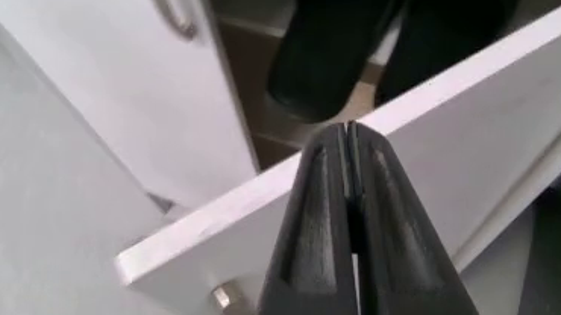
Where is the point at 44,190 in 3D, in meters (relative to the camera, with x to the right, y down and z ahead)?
(-0.589, 0.082, 1.270)

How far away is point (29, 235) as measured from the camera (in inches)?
47.95

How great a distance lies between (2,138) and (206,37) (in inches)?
47.25

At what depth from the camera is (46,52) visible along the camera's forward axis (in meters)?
0.490

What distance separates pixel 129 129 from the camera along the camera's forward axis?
57.9cm

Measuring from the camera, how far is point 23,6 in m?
0.433

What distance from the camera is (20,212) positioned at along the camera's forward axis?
125.4cm

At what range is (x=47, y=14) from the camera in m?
0.430

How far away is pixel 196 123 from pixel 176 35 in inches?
5.53

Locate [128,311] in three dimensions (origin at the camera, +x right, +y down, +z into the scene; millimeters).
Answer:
(-330, 335, 1088)

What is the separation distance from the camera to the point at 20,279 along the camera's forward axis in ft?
3.832

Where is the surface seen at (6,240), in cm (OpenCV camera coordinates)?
(-65.9, 20.0, 122.5)

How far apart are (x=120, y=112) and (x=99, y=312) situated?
2.327 ft

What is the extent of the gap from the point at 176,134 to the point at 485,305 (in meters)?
0.756

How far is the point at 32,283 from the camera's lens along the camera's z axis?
1.156m

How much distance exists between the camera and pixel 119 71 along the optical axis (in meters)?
0.469
